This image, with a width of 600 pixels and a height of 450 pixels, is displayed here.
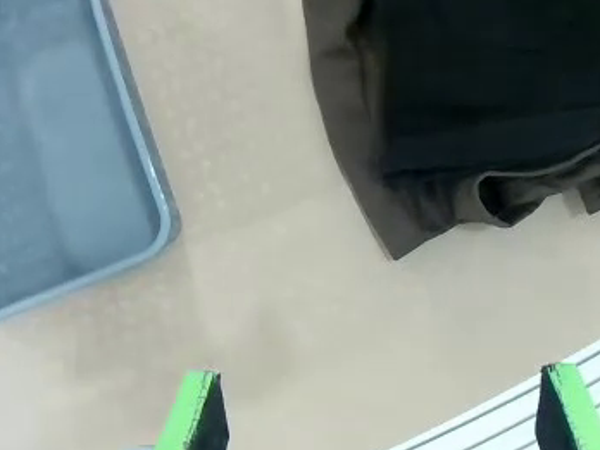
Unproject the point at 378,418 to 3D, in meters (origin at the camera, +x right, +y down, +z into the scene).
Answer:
(0.061, 0.158, 0.491)

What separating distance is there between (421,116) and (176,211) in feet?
0.659

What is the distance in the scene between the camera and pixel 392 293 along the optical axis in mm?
494

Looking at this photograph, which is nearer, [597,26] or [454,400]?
[597,26]

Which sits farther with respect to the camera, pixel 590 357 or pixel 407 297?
pixel 590 357

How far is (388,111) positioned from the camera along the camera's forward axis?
1.512 feet

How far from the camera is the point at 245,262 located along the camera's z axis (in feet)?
1.605

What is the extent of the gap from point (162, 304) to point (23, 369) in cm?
13.6

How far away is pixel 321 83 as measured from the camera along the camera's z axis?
0.485 meters

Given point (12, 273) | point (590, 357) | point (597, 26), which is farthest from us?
point (590, 357)

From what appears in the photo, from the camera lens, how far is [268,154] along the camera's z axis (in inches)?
19.37

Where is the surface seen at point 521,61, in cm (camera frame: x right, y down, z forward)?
(15.9, -11.8, 42.0)

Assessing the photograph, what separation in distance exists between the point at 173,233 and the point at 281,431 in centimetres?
18.0

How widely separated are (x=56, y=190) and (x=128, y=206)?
0.207 feet

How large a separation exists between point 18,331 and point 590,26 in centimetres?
51.0

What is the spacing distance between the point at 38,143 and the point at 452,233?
1.135 ft

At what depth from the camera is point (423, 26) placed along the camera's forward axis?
0.433m

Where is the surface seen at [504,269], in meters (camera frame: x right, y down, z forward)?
(0.169, 0.039, 0.498)

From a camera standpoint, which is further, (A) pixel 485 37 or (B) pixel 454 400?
(B) pixel 454 400

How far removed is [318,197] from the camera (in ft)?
1.617

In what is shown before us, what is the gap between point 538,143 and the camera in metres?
0.413

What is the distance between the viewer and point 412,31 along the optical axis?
0.435m

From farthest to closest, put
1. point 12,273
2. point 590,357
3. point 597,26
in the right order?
1. point 590,357
2. point 12,273
3. point 597,26
